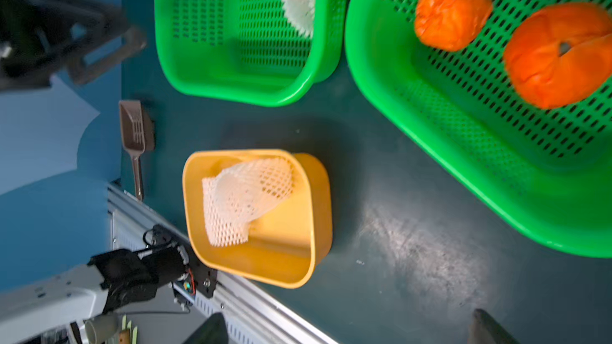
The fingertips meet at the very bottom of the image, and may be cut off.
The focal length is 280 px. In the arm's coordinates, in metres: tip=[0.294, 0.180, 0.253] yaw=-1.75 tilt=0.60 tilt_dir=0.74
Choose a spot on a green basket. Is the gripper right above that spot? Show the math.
Green basket: pixel (611, 176)
Going straight down, the gripper lands at: (450, 198)
Gap right in the image ≈ 0.122 m
Gap up in the image ≈ 0.035 m
Image right, in the arm's axes = (cos(yaw), sin(yaw)) = (cos(-1.75), sin(-1.75)) = (-0.178, -0.984)
Image up, in the arm's axes = (-sin(yaw), cos(yaw)) = (0.984, -0.178)
Move = gap right · image right + gap up · image up = 0.122 · (-0.178, -0.984) + 0.035 · (0.984, -0.178) = (0.013, -0.126) m
New position = tip + move = (0.294, 0.180) + (0.013, -0.126) = (0.307, 0.054) m
Distance to move = √(0.013² + (-0.126)²) = 0.127 m
Lined up (within 0.02 m)? 0.127 ≥ 0.02, so no
